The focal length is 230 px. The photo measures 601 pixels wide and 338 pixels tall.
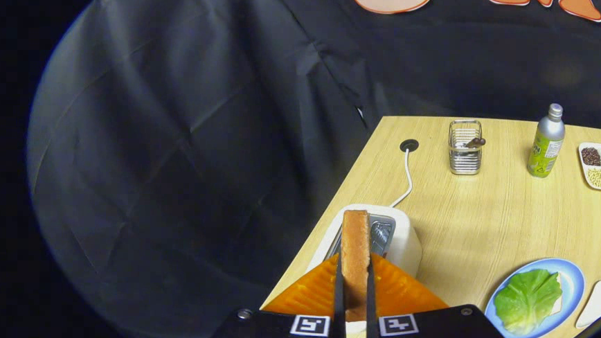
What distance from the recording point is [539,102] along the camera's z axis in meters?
0.35

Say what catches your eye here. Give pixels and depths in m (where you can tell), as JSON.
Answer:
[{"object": "green bottle", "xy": [546, 142], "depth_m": 0.219}, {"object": "blue plate", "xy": [570, 280]}, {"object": "white toaster", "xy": [399, 244], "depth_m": 0.241}, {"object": "wire-and-glass holder", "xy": [464, 147]}, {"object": "green leaf", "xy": [525, 300]}, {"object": "wooden table", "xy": [495, 217], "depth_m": 0.307}]

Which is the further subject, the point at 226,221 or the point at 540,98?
the point at 226,221

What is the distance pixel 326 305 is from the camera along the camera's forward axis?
0.268 feet

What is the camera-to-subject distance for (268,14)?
67.6 cm

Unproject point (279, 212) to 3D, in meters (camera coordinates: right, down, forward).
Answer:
(-0.089, 0.195, 0.888)

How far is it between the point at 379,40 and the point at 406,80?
0.20m

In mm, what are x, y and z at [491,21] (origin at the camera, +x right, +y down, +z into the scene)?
(447, -446, 292)

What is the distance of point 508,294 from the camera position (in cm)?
18.3

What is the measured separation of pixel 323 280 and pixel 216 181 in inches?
26.94

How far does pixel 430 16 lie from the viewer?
42.0 centimetres

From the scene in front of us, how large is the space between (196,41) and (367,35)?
59.9 cm

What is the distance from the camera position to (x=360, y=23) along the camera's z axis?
2.031ft

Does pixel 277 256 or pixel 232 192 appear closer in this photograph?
pixel 232 192

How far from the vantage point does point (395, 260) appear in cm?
23.0

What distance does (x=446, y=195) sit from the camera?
41.1 centimetres

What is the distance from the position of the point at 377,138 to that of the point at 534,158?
0.47 metres

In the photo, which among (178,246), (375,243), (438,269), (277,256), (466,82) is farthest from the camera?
(277,256)
